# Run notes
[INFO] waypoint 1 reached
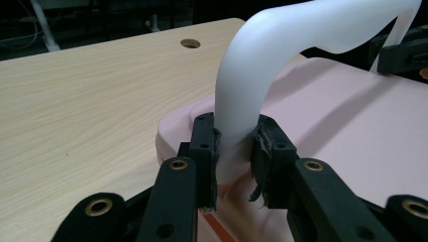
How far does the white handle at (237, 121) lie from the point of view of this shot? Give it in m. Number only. 0.087
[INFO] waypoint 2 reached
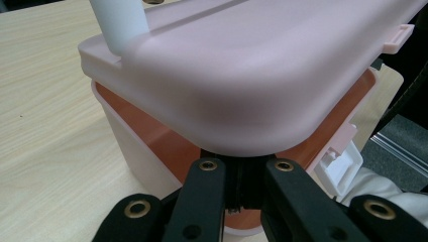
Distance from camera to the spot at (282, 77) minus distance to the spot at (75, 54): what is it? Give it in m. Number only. -0.289
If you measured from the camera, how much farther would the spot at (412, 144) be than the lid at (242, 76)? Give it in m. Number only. 1.201
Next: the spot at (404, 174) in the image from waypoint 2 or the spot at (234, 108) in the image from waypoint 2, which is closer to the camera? spot at (234, 108) in the image from waypoint 2
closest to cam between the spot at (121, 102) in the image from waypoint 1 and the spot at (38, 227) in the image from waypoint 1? spot at (38, 227) in the image from waypoint 1
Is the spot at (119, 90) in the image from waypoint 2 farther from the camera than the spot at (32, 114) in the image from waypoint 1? no
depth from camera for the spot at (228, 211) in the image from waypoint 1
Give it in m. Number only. 0.091
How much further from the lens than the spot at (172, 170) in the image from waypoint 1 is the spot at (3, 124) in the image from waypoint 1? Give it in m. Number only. 0.236
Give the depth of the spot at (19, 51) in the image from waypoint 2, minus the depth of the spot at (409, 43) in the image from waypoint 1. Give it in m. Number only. 0.163
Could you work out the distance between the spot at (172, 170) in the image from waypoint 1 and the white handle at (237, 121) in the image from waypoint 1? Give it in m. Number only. 0.033
